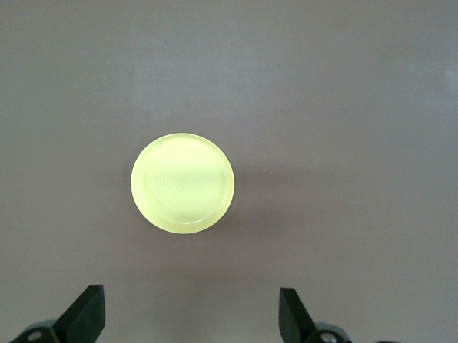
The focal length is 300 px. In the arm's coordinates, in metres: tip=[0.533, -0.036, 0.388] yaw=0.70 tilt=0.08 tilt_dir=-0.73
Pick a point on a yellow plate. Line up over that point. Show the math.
Yellow plate: pixel (182, 180)
Spot straight below the gripper: (203, 176)
Gap right in the picture ≈ -0.039 m
Gap up in the picture ≈ -0.008 m
Picture right, in the arm's axes = (cos(yaw), sin(yaw)) = (cos(0.70), sin(0.70)) = (0.765, 0.644)
Picture up, in the arm's axes = (-sin(yaw), cos(yaw)) = (-0.644, 0.765)
Move = gap right × picture right + gap up × picture up = -0.039 × (0.765, 0.644) + (-0.008) × (-0.644, 0.765) = (-0.025, -0.031) m
New position = tip + move = (0.533, -0.036) + (-0.025, -0.031) = (0.508, -0.067) m
Distance to move = √((-0.025)² + (-0.031)²) = 0.040 m
Already lined up (within 0.02 m)? 0.040 ≥ 0.02, so no
